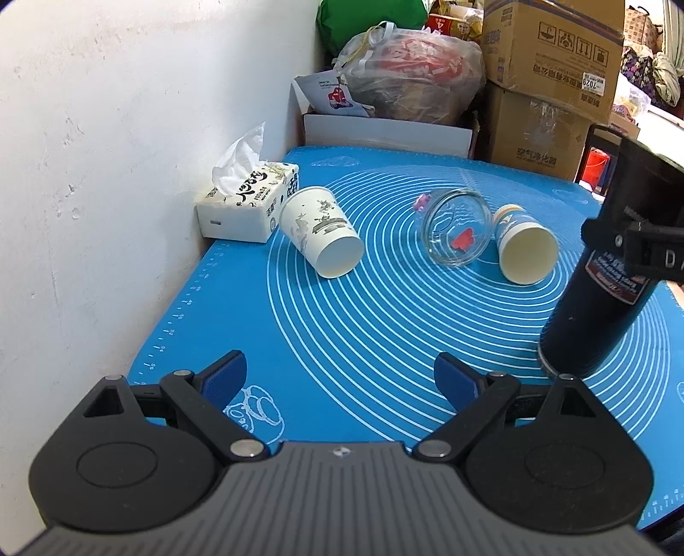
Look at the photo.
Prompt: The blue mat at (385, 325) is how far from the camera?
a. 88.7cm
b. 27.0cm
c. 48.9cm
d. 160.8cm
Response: b.

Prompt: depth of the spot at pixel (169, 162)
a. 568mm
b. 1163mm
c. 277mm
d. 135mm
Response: c.

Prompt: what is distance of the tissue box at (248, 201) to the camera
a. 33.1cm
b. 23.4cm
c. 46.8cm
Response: a.

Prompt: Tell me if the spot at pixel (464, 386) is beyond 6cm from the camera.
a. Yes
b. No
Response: a.

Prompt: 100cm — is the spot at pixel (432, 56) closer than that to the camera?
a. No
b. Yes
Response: b.

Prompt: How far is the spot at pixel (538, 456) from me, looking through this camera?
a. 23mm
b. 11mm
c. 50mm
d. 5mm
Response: c.

